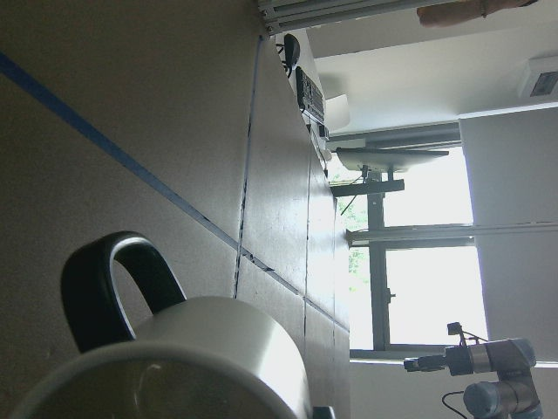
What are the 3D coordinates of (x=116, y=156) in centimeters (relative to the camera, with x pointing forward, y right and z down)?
(29.2, -11.7, -3.9)

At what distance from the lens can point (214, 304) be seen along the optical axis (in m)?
0.135

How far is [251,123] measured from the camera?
57.5 centimetres

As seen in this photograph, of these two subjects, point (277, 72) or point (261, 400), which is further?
point (277, 72)

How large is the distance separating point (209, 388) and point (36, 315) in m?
0.130

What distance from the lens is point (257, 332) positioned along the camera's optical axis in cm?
13.0

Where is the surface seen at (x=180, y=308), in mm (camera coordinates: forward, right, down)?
(128, -31, 31)

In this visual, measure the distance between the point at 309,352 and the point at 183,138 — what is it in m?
0.616

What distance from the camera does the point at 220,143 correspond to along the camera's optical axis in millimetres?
469

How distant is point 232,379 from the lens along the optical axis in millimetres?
105

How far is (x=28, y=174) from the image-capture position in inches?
8.68

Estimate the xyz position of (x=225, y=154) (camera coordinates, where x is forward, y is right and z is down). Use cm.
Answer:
(48.1, -6.4, -6.7)

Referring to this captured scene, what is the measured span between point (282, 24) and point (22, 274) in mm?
558

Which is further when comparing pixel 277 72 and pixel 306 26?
pixel 277 72

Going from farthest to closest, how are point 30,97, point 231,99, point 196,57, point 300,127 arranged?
point 300,127 > point 231,99 > point 196,57 > point 30,97

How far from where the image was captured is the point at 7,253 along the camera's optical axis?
0.206 metres

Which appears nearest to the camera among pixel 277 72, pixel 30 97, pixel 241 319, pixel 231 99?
pixel 241 319

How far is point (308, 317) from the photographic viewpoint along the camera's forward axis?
0.863 m

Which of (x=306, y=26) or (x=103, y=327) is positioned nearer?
(x=103, y=327)

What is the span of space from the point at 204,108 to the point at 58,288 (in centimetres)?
25.5

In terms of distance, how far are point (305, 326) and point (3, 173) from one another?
70.5cm

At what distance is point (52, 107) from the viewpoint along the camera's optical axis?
0.238 m
